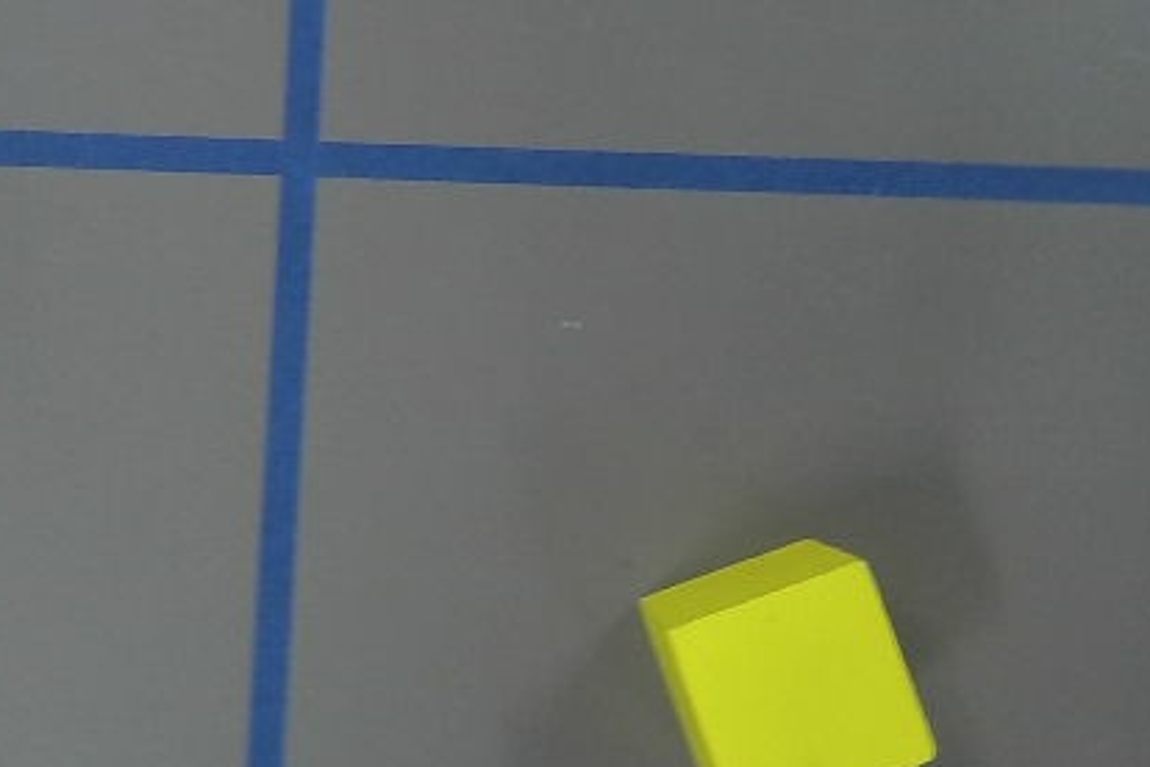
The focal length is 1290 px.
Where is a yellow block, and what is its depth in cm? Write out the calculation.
Position in the image: (790, 682)
Endpoints: (681, 718), (895, 639)
Size in the image = sqrt((895 - 681)^2 + (718 - 639)^2) = 228 px
Physical size ≈ 5.3 cm
Depth = focal length * physical size / size in the image = 1290 * 5.3 / 228 = 30.0 cm
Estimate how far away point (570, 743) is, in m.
0.35
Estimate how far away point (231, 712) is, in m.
0.35
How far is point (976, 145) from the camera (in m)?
0.35
